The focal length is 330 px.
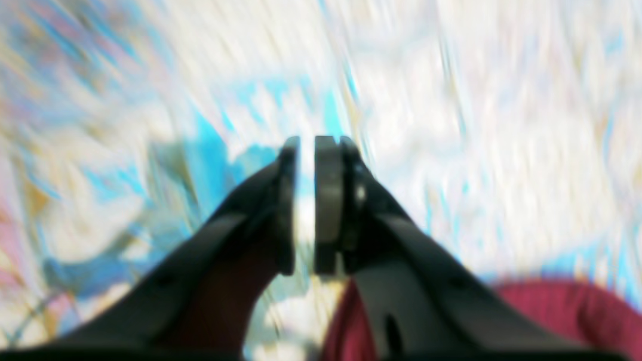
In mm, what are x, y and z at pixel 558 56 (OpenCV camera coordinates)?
(175, -92, 238)

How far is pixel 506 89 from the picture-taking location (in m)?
0.227

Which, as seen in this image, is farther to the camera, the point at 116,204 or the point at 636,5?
the point at 636,5

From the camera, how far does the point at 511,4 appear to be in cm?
23.6

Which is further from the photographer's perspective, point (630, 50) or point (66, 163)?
point (630, 50)

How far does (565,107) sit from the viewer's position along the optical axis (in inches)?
9.21

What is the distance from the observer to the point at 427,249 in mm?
72

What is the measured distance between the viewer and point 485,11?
0.760ft

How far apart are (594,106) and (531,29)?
7.4cm

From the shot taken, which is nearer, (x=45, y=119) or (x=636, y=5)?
(x=45, y=119)

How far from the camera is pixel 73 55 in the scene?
0.181m

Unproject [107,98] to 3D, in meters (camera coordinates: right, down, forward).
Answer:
(-0.121, -0.047, 0.182)

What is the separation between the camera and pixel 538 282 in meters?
0.217

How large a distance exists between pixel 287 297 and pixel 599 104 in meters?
0.263

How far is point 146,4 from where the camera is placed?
19.2 cm

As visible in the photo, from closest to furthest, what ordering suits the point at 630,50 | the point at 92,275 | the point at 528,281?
1. the point at 92,275
2. the point at 528,281
3. the point at 630,50

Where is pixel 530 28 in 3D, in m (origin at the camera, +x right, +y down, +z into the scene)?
(0.154, -0.112, 0.236)

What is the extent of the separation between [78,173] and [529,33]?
31.0 centimetres

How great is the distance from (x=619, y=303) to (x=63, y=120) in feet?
1.224

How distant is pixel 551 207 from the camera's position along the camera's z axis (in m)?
0.224

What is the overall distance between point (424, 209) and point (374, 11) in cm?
13.6

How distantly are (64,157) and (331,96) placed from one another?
0.155 metres

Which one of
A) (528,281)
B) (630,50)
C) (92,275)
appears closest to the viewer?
(92,275)
